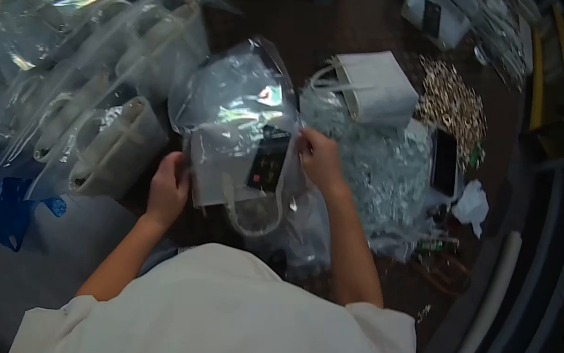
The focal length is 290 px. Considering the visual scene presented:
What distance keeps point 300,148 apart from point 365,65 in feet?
0.805

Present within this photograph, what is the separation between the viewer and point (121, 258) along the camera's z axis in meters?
0.379

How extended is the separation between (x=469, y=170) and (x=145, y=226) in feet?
2.655

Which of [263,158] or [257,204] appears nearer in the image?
[263,158]

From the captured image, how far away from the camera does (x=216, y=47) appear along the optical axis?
61.5cm

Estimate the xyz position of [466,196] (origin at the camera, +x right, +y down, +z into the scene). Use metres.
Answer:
(0.503, 0.048, 0.652)

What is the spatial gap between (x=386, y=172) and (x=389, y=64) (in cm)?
23.3

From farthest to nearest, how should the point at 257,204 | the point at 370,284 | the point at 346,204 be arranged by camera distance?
the point at 257,204 → the point at 346,204 → the point at 370,284

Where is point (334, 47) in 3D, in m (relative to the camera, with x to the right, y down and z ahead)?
(0.143, -0.316, 0.661)

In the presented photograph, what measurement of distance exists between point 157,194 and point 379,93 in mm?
440

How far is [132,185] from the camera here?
544mm

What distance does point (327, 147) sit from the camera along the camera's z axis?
0.480m

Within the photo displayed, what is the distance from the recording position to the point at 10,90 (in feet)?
1.047

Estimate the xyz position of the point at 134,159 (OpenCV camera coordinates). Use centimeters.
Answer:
(-27.8, -3.3, 49.4)

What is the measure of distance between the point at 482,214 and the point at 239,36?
79.7cm

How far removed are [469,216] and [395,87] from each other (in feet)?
1.327

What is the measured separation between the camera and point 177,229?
594mm

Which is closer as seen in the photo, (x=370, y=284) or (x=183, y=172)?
(x=370, y=284)

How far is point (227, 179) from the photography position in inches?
18.72

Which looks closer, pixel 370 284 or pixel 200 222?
pixel 370 284

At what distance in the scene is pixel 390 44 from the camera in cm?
69.9

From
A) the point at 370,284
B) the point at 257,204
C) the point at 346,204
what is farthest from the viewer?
the point at 257,204

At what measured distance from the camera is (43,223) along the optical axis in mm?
1072
